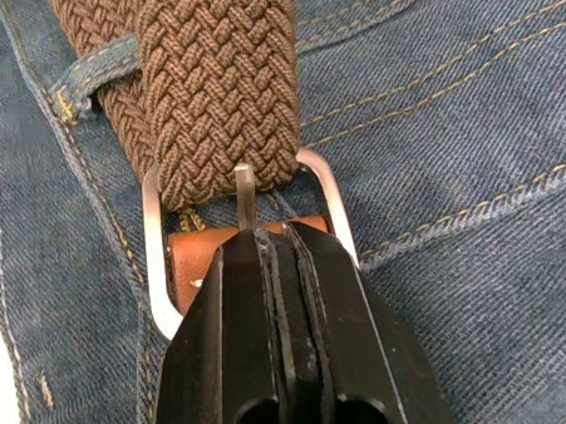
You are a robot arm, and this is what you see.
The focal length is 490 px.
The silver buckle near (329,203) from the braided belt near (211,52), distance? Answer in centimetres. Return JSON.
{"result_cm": 3.6}
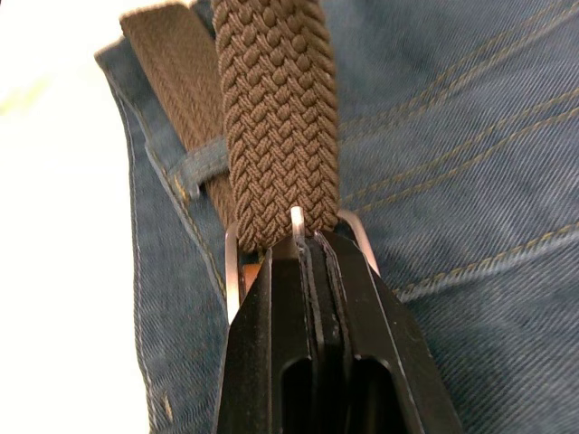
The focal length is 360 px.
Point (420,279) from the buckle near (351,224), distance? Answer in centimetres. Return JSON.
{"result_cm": 2.6}
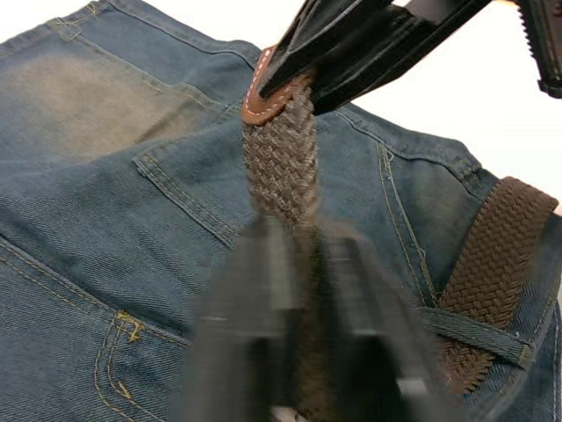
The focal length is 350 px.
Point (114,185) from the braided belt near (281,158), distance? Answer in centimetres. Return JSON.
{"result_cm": 18.1}
